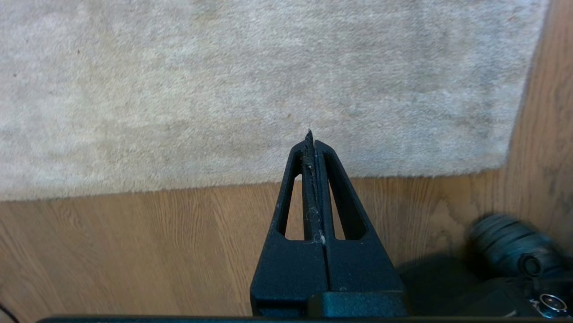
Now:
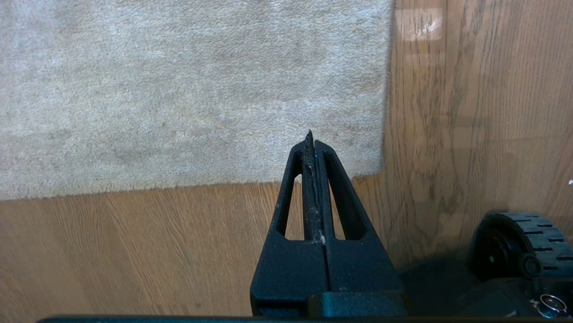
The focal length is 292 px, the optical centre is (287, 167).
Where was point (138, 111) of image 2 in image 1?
[264, 102]
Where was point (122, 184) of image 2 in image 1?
[233, 178]
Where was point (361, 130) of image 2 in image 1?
[497, 122]
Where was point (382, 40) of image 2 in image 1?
[536, 29]
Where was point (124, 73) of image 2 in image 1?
[257, 62]
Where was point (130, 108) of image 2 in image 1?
[257, 98]
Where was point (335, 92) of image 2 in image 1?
[480, 83]
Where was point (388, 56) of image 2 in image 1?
[537, 46]
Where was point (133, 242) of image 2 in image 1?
[232, 238]
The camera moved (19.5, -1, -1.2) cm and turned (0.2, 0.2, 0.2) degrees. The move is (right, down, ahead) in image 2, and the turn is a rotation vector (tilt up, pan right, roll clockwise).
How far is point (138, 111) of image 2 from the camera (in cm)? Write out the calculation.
Match in image 1: (264, 102)
Lens distortion: small
Corrected for the turn = (264, 102) rotated by (-0.2, -0.2, -0.2) degrees = (263, 103)
Shift in x = 263 - 138 = 125 px
Pixels from centre = 263 - 287 = -24 px
Depth = (focal length * move right - pixels from centre * move ahead) / shift = (292 * 19.5 - (-24) * (-1.2)) / 125 = (5694 - 28.8) / 125 = 5665.2 / 125 = 45.3 cm
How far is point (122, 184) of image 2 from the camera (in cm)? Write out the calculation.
Match in image 1: (233, 178)
Lens distortion: small
Corrected for the turn = (233, 178) rotated by (-0.2, -0.2, -0.2) degrees = (232, 179)
Shift in x = 232 - 122 = 110 px
Pixels from centre = 232 - 287 = -55 px
Depth = (focal length * move right - pixels from centre * move ahead) / shift = (292 * 19.5 - (-55) * (-1.2)) / 110 = (5694 - 66) / 110 = 5628 / 110 = 51.2 cm
